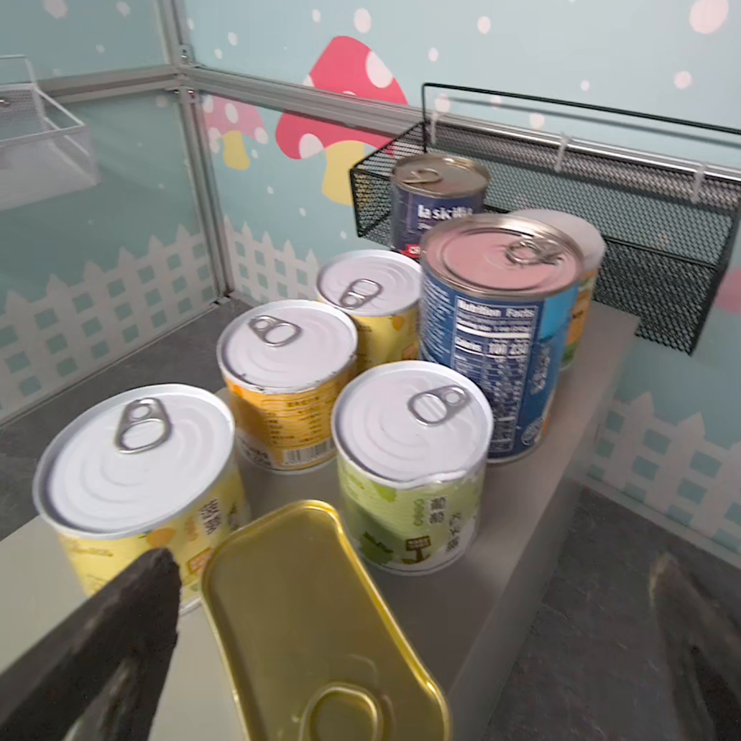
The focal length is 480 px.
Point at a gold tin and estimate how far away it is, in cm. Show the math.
Pixel: (336, 689)
Edge pixels: (229, 672), (395, 621)
Size in pixels = √((395 − 229)² + (672 − 621)²) = 174 px
Actual size ≈ 5.4 cm
Depth = focal length × actual size / size in pixels = 480 × 5.4 / 174 = 14.9 cm
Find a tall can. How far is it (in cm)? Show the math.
Pixel: (504, 267)
Edge pixels: (420, 319), (563, 352)
Size in pixels = √((563 − 420)² + (352 − 319)²) = 147 px
Actual size ≈ 7.5 cm
Depth = focal length × actual size / size in pixels = 480 × 7.5 / 147 = 24.5 cm
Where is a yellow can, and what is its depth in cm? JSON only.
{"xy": [134, 485], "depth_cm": 19.3}
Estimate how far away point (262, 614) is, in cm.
16.7
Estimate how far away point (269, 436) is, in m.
0.256
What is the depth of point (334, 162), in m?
0.781
